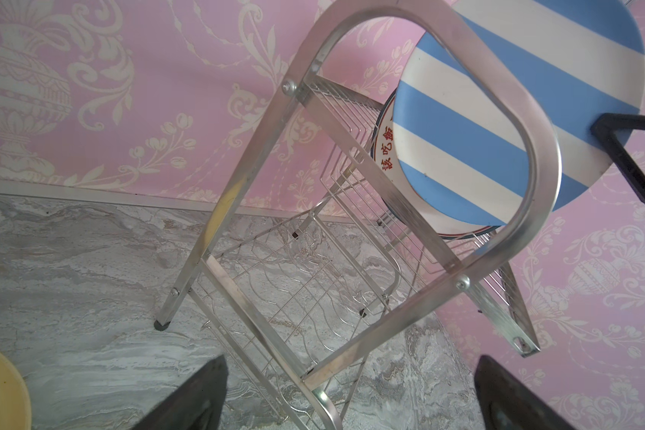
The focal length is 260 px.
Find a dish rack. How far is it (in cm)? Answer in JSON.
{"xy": [306, 293], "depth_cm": 52.1}
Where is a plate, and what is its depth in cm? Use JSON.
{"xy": [570, 48], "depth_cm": 21.5}
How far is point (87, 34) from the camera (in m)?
0.27
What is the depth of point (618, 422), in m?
0.61
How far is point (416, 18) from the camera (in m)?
0.13
